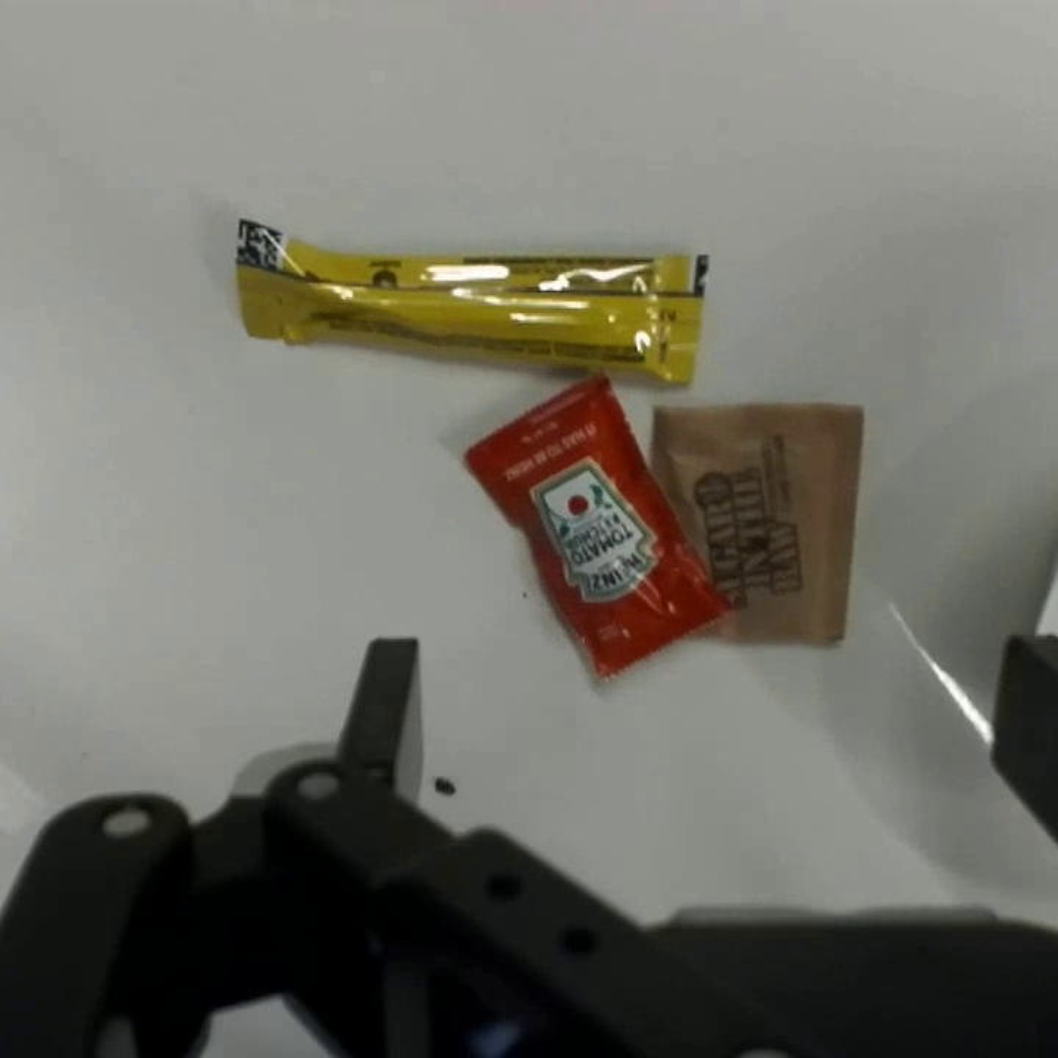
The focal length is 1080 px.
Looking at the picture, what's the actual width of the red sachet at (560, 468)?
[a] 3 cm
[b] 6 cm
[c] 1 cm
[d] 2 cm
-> a
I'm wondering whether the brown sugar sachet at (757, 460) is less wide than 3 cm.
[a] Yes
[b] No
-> b
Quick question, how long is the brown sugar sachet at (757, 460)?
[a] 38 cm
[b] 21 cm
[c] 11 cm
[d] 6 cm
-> d
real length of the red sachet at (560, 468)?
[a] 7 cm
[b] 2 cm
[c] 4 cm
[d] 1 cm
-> a
